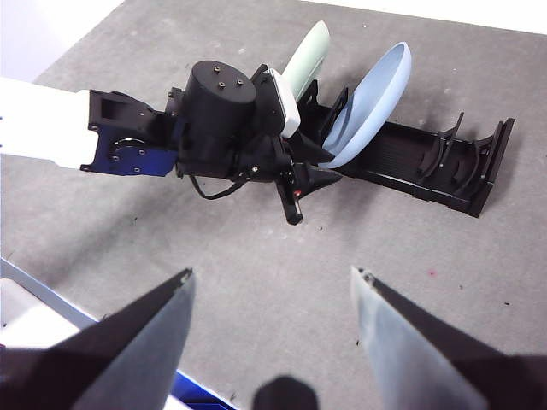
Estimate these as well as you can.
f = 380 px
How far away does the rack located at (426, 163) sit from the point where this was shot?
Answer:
0.570 m
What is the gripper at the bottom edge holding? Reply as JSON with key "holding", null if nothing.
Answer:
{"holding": null}
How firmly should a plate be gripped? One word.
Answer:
Gently
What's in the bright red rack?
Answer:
The rack is black; it holds plates.
